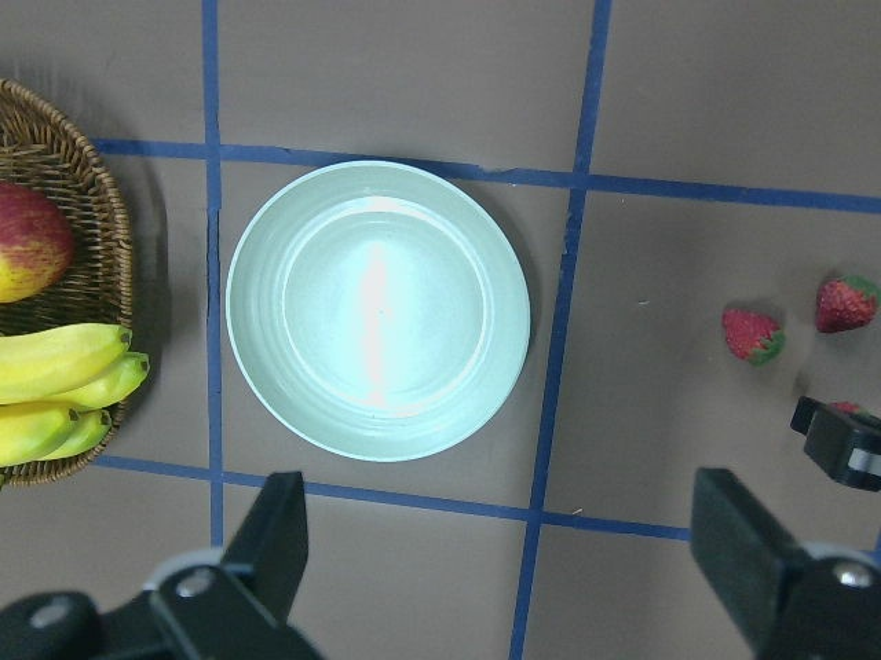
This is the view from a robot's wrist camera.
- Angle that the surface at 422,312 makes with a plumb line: 89°
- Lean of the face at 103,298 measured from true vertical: 57°
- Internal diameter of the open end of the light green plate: 7in
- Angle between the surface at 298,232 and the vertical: 68°
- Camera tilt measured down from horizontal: 73°
